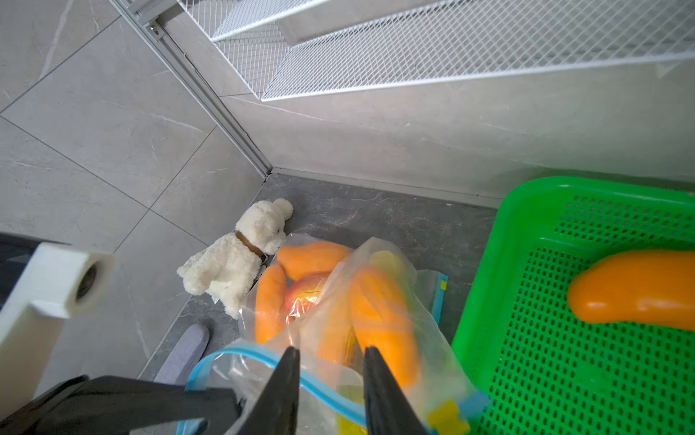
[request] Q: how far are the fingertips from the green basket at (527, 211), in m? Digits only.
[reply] 0.349
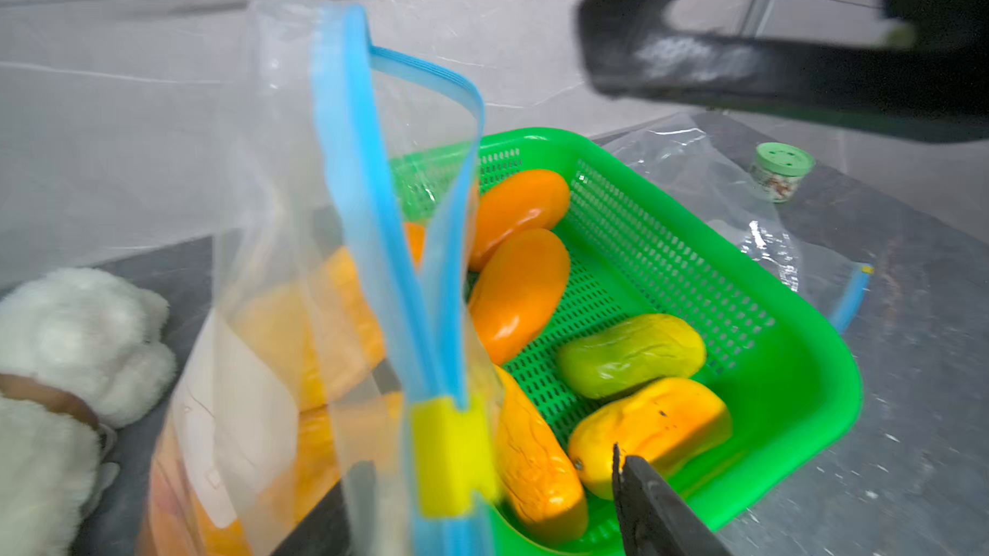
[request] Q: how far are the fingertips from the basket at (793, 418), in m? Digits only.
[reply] 0.215
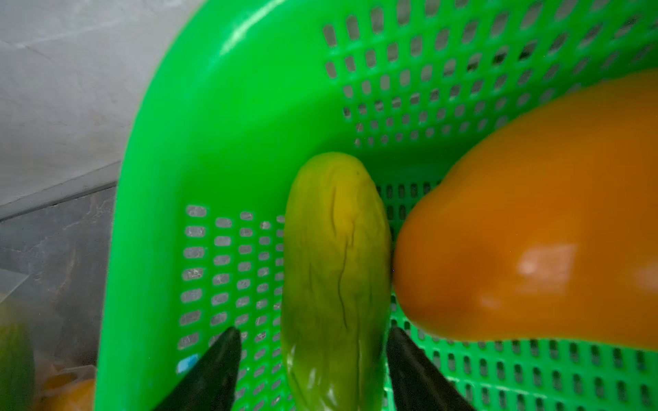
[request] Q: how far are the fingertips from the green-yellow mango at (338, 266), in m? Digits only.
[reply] 0.033
